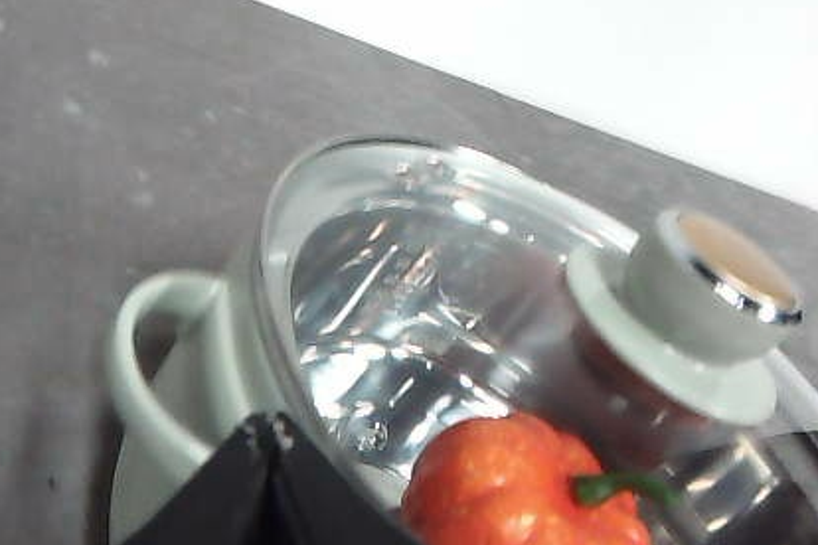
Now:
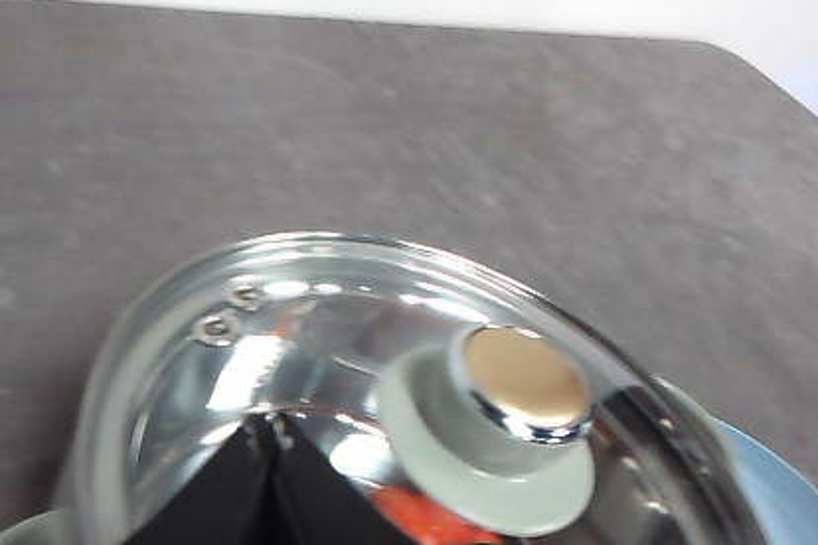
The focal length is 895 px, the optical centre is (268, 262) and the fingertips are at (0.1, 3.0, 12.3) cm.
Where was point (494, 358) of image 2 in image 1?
[706, 236]
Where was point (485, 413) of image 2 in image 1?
[698, 273]
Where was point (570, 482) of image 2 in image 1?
[752, 386]
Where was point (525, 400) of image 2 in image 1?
[738, 275]
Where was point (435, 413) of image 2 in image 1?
[631, 290]
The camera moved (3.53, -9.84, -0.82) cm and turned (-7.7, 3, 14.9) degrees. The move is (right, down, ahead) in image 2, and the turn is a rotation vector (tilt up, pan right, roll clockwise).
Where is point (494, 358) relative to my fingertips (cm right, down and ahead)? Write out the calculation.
In image 1: (706, 236)
Lens distortion: small
With the camera's turn undone = (706, 236) rotated by (7.7, -3, -14.9) degrees = (622, 11)
Disparity in y = 11 - 358 = -347 px
Pixels from centre = 11 - 262 = -251 px
Depth = (focal length * move down - pixels from centre * move ahead) / disparity = (895 * (-9.84) - (-251) * (-0.82)) / (-347) = (-8806.8 - 205.82) / (-347) = -9012.62 / (-347) = 26.0 cm
Right of the camera = (x - centre x) * depth / focal length = (494 - 268) * 26.0 / 895 = 6.6 cm
Down from the camera = (y - centre y) * depth / focal length = (358 - 262) * 26.0 / 895 = 2.8 cm
Offset = (right, down, depth) - fingertips = (6.6, 2.8, 26.0) - (0.1, 3.0, 12.3) = (6.5, -0.2, 13.7) cm
Would the fingertips close on that exact spot? no
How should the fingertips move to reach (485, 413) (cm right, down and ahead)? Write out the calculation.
In image 1: (698, 273)
Lens distortion: small
With the camera's turn undone = (698, 273) rotated by (7.7, -3, -14.9) degrees = (621, 50)
Disparity in y = 50 - 413 = -363 px
Pixels from centre = 50 - 262 = -212 px
Depth = (focal length * move down - pixels from centre * move ahead) / disparity = (895 * (-9.84) - (-212) * (-0.82)) / (-363) = (-8806.8 - 173.84) / (-363) = -8980.64 / (-363) = 24.7 cm
Right of the camera = (x - centre x) * depth / focal length = (485 - 268) * 24.7 / 895 = 6.0 cm
Down from the camera = (y - centre y) * depth / focal length = (413 - 262) * 24.7 / 895 = 4.2 cm
Offset = (right, down, depth) - fingertips = (6.0, 4.2, 24.7) - (0.1, 3.0, 12.3) = (5.9, 1.2, 12.4) cm
Would the fingertips close on that exact spot? no
